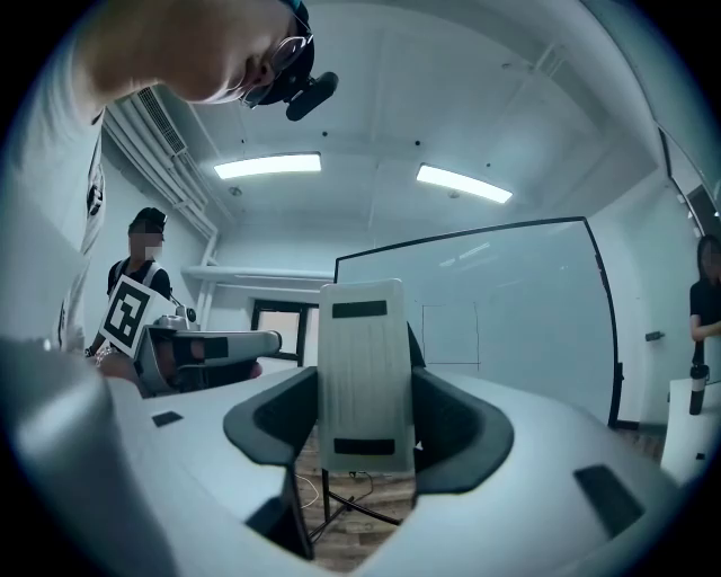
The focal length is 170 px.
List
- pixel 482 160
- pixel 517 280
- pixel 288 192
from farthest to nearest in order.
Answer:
1. pixel 288 192
2. pixel 482 160
3. pixel 517 280

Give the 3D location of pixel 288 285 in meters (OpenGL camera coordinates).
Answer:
(-1.067, 0.025, -2.310)

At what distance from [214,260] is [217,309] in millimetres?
765

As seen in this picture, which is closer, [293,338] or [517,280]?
[517,280]

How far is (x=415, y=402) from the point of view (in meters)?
0.076

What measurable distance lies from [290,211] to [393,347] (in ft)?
9.914

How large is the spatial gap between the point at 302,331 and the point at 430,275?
242.6 cm

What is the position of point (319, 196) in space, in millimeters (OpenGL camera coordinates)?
(-646, 1315, -2260)

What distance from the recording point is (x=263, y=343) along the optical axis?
0.488 feet

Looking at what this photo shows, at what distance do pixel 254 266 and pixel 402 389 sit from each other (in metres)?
2.867

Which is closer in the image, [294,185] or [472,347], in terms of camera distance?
[472,347]

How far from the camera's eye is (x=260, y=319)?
2.574 meters

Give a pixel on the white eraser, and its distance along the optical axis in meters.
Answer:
(363, 378), 0.082 meters

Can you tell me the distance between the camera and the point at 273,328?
2566mm

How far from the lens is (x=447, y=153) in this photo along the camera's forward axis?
164.1 centimetres

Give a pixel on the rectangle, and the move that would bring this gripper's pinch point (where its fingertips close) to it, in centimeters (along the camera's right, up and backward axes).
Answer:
[451, 333], offset (31.5, -10.8, -45.0)

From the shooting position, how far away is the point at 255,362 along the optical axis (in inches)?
5.87

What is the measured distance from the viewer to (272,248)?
2.458 m

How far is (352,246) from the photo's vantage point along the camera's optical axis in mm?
2620
